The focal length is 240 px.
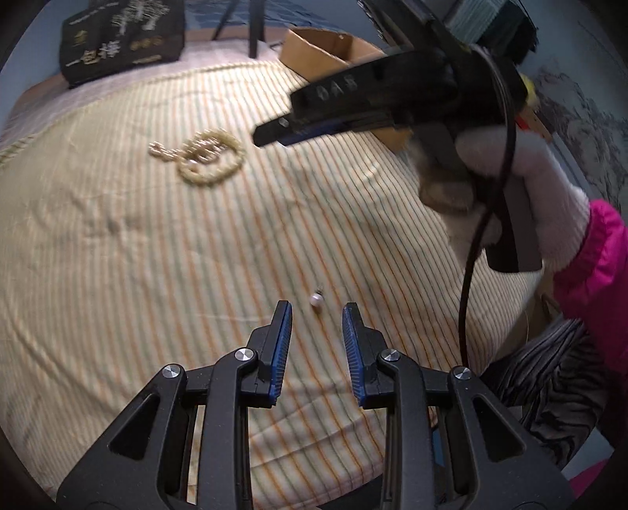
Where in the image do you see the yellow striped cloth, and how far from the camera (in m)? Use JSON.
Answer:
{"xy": [156, 255], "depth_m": 0.146}

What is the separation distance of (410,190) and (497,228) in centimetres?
14.6

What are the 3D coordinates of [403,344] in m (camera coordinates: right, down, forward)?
(0.072, 0.078, 0.175)

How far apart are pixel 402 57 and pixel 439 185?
0.072 m

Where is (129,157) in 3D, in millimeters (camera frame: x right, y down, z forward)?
(-173, -84, 165)

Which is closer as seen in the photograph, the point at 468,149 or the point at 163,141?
the point at 468,149

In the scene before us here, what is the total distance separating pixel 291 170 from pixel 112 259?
168 millimetres

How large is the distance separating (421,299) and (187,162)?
24.0 centimetres

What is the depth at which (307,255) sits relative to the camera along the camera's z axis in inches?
7.16

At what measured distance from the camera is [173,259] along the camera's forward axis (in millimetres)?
149

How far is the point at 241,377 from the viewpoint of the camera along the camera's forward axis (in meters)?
0.068

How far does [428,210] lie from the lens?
0.812 ft

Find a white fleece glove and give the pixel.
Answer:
(553, 197)

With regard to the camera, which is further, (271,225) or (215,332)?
(271,225)

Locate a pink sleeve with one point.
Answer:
[592,255]

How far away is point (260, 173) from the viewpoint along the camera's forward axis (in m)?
0.199

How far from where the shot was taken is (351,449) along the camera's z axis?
12.7 cm

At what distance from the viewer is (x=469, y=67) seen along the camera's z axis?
69mm

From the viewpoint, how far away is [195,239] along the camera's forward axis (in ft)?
0.525

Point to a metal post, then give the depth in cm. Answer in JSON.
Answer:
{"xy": [317, 300], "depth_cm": 16.7}

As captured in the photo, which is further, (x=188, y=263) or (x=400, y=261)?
(x=400, y=261)
